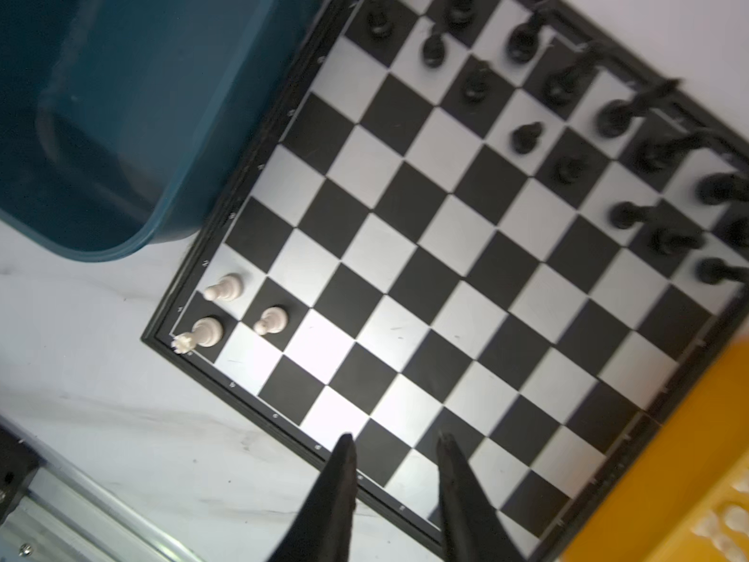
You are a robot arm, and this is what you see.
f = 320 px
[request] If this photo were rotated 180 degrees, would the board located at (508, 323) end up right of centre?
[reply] no
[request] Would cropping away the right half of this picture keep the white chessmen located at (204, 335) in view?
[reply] yes
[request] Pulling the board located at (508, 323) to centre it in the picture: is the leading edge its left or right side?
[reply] left
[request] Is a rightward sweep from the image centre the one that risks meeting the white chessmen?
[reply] no
